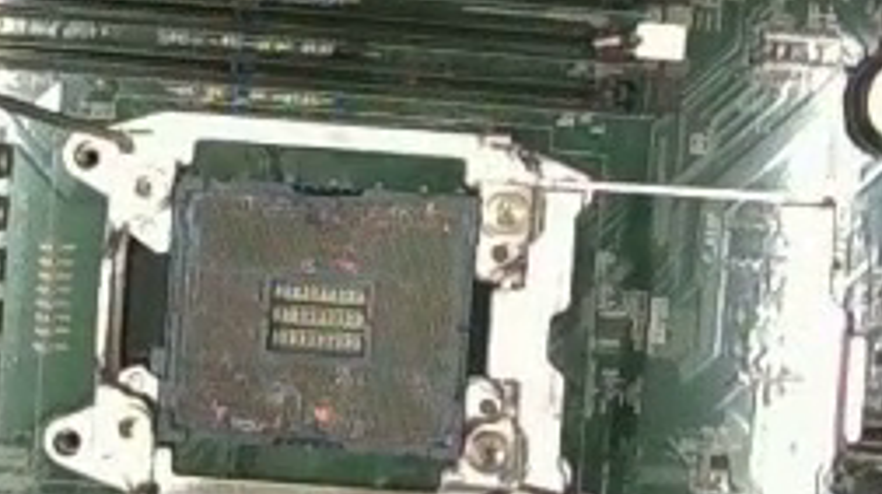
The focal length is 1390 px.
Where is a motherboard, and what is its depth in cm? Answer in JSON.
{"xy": [85, 225], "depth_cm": 27.3}
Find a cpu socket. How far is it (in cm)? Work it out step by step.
Position in the image: (327, 296)
Edge pixels: (101, 303), (551, 332)
Span in pixels = √((551 - 101)² + (332 - 303)²) = 451 px
Physical span ≈ 8.8 cm
Distance from the camera = focal length · physical span / span in pixels = 1390 · 8.8 / 451 = 27.1 cm
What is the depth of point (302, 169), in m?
0.273
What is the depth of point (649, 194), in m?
0.276
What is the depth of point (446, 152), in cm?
27.3
